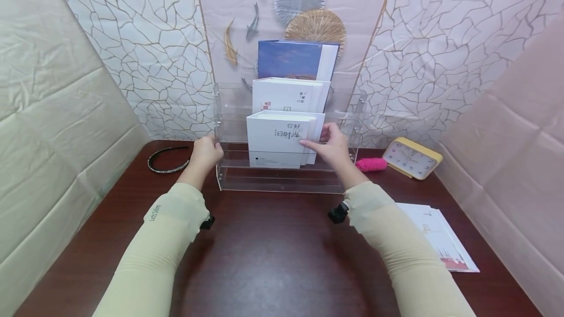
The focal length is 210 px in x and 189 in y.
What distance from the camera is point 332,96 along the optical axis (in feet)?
2.046

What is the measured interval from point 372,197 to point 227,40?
49.9cm

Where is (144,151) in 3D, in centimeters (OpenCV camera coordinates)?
(-44.2, -2.6, 71.0)

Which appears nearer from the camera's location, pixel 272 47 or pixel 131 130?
pixel 272 47

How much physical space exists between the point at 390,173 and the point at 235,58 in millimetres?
622

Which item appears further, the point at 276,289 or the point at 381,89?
the point at 381,89

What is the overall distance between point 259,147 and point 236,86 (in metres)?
0.217

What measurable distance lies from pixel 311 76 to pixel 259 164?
275 mm

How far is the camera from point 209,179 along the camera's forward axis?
627mm

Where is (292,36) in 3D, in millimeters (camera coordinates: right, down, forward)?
(37, -317, 501)

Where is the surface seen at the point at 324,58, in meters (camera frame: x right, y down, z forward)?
(0.100, -0.238, 0.457)

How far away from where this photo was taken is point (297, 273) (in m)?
0.459

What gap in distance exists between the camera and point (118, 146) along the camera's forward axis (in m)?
0.633

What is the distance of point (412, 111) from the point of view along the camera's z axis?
64.3 centimetres

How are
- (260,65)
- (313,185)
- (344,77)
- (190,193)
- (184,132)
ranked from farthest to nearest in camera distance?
(184,132) > (313,185) > (344,77) > (260,65) > (190,193)

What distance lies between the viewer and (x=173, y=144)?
2.419 ft

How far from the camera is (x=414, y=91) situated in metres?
0.600

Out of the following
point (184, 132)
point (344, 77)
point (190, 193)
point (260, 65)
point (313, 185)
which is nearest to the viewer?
point (190, 193)

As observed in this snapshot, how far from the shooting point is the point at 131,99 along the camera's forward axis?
64.1 centimetres

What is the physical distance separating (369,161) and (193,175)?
0.527 m

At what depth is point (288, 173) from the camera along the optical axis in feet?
2.214

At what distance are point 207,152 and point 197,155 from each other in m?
0.023

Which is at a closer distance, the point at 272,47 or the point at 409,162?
the point at 272,47
